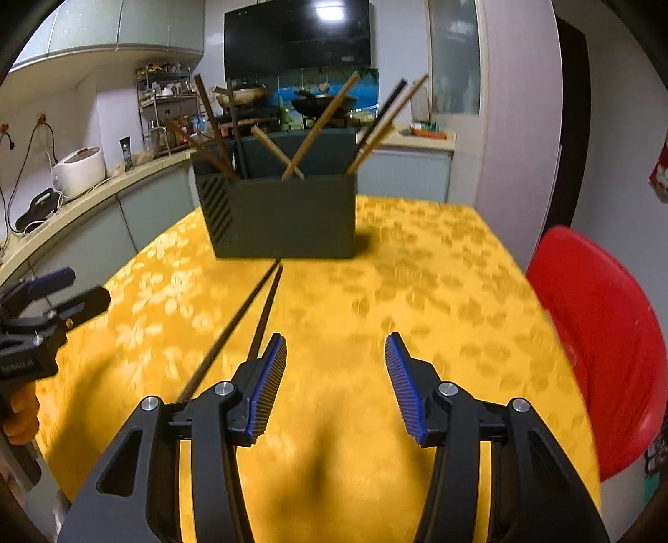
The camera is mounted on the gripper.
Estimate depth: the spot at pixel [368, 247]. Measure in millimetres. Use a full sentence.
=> Relative to the camera, the spot at pixel [368, 247] sits at a depth of 368 mm.
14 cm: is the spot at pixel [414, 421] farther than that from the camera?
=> No.
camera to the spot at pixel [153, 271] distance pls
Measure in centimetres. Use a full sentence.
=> The z-distance from the camera to the spot at pixel [153, 271] is 33.6 cm.
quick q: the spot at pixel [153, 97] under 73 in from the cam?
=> Yes.
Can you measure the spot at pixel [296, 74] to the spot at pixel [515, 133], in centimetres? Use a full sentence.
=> The spot at pixel [296, 74] and the spot at pixel [515, 133] are 123.0 cm apart.
